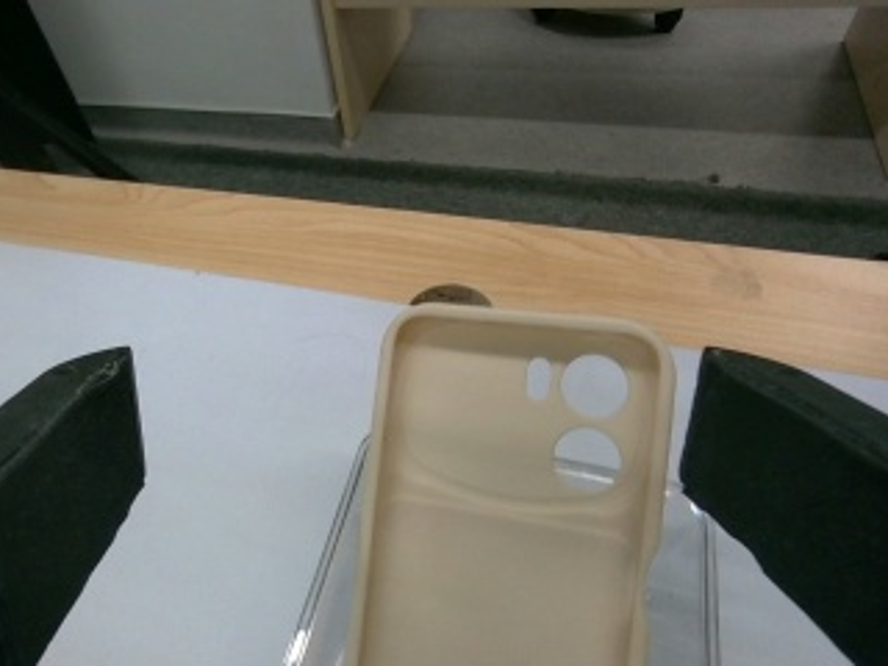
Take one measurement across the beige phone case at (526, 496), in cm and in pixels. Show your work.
Real size ≈ 8.0 cm
Edges: (369, 479), (662, 512)
Size in pixels = √((662 − 369)² + (512 − 479)²) = 295 px
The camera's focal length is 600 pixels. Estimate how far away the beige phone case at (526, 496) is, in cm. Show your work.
Depth = focal length × real size / size in pixels = 600 × 8.0 / 295 = 16.3 cm
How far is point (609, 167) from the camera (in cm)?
134.3
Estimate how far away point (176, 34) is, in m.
1.429
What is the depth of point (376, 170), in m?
1.459
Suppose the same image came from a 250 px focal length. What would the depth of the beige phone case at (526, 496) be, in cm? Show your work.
Depth = focal length × real size / size in pixels = 250 × 8.0 / 295 = 6.8 cm
